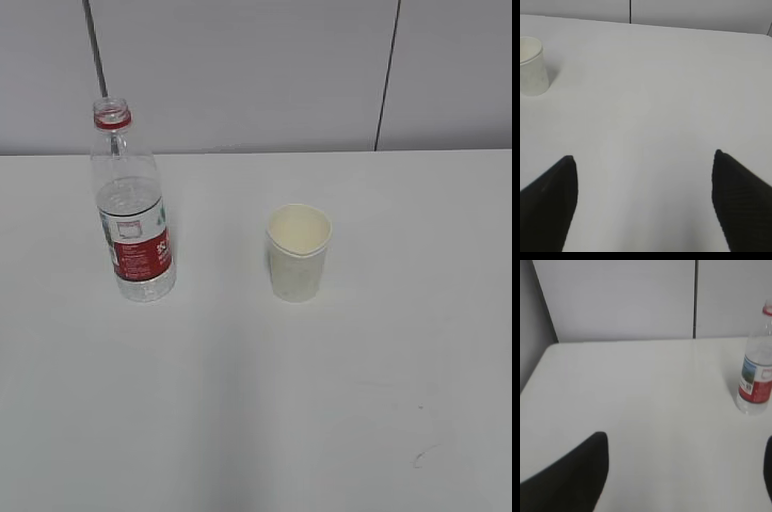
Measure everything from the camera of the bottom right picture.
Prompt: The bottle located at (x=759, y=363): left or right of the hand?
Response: Horizontally, the bottle located at (x=759, y=363) is offset from the gripper to the right.

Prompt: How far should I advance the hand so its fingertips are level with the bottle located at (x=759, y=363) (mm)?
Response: The forward distance from the fingertips along the approach axis to the bottle located at (x=759, y=363) is 321 mm.

